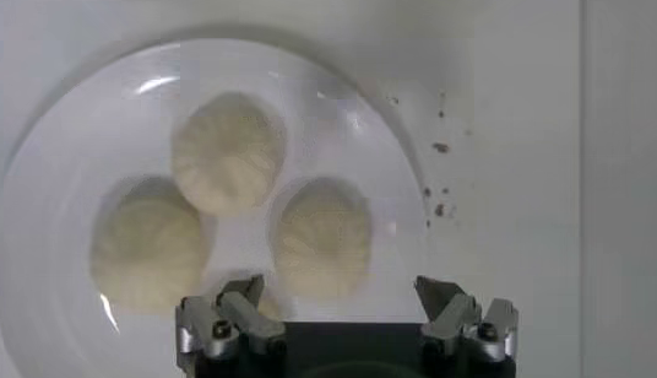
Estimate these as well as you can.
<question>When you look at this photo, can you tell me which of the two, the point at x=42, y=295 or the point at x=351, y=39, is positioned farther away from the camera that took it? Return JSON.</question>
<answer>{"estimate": "point at x=351, y=39"}</answer>
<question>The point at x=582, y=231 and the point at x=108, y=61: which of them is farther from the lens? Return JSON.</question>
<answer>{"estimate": "point at x=582, y=231"}</answer>
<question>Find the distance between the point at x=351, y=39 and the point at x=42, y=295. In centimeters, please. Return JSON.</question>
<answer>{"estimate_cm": 30.7}</answer>
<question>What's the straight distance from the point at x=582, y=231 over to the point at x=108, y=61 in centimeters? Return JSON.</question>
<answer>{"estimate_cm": 45.2}</answer>
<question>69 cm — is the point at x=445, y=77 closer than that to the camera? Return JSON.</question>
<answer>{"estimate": true}</answer>
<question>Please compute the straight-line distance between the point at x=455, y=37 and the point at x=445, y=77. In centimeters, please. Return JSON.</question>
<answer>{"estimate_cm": 3.8}</answer>
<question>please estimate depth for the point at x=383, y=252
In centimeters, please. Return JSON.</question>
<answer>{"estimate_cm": 34.1}</answer>
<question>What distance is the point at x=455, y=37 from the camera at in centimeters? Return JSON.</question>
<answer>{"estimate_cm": 36.4}</answer>
